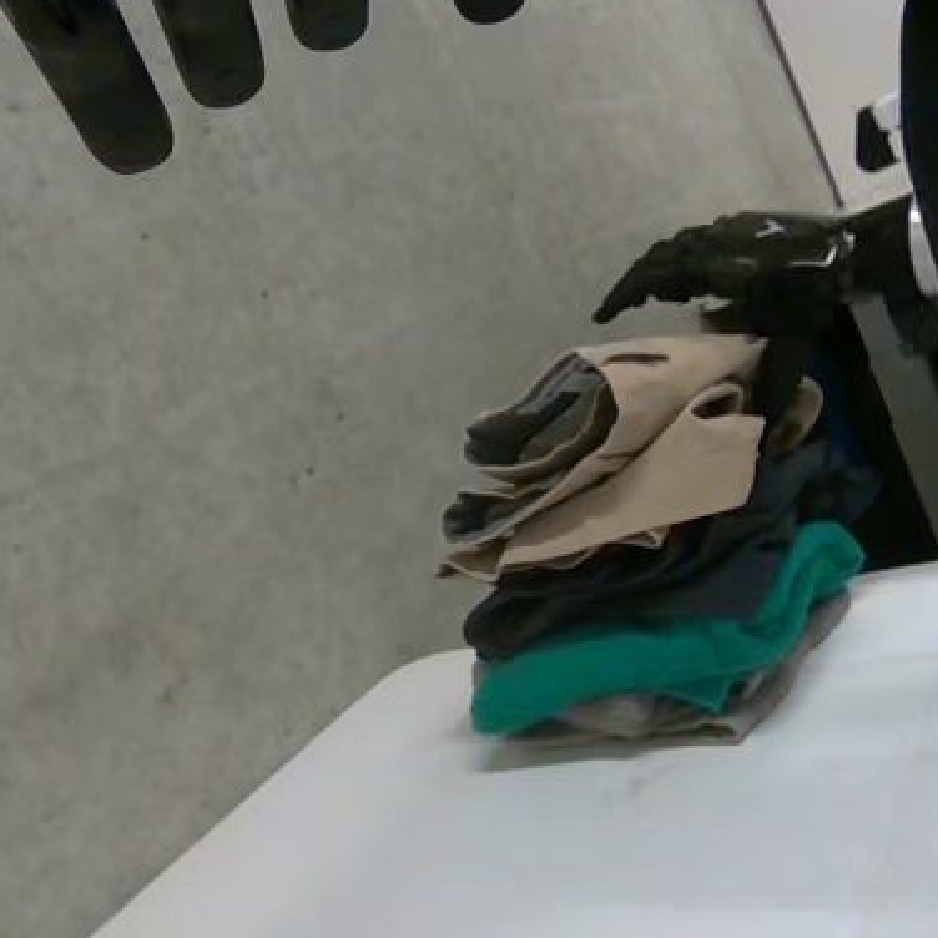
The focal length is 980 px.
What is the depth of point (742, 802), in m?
0.49
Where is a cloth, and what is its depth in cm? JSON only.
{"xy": [694, 659], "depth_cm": 54.4}
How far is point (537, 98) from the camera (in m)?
1.50
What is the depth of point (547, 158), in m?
1.47
